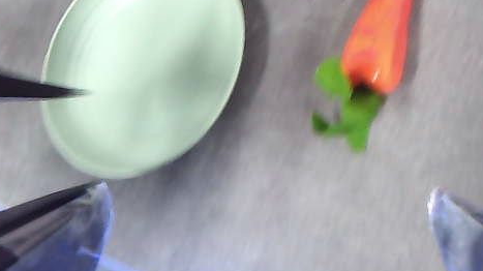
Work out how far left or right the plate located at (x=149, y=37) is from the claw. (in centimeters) 11.4 cm to the left
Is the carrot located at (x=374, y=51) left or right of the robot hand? right
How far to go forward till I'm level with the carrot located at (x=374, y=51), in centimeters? about 18.4 cm
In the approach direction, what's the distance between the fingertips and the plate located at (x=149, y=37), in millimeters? about 311 mm
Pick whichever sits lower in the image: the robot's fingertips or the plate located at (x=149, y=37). the robot's fingertips
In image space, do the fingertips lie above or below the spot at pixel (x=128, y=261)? above
